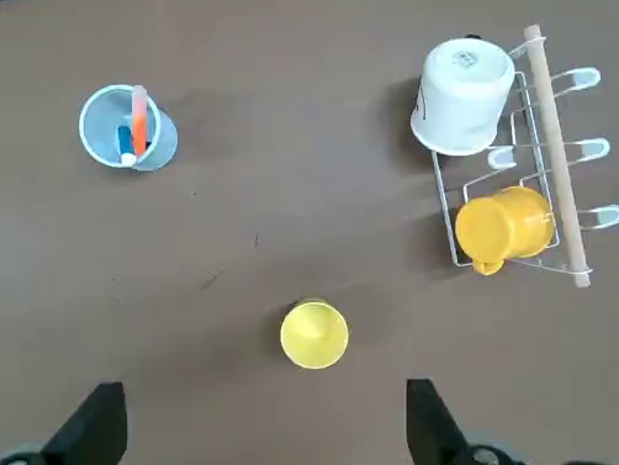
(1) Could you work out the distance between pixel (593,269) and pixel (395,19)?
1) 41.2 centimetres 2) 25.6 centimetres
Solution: 1
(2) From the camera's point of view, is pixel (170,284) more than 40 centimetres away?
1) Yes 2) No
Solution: 1
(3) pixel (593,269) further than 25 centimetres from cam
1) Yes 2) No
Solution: 1
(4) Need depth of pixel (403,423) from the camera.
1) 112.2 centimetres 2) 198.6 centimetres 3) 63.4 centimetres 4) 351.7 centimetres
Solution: 3
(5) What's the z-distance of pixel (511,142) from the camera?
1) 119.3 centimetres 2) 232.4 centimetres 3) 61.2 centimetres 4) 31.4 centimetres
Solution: 3
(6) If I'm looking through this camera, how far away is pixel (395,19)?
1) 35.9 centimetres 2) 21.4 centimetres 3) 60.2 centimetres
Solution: 3
